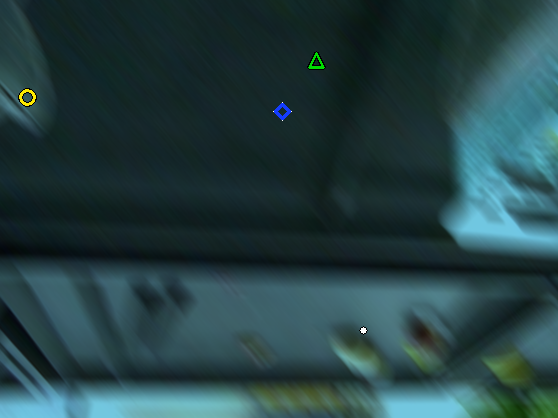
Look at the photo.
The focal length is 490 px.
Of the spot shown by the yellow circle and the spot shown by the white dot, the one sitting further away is the spot shown by the white dot.
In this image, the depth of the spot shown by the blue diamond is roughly 67 cm.
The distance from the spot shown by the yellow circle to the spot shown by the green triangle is 54 cm.
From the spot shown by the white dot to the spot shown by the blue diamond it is 83 cm.
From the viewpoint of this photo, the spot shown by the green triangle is 60 cm away.
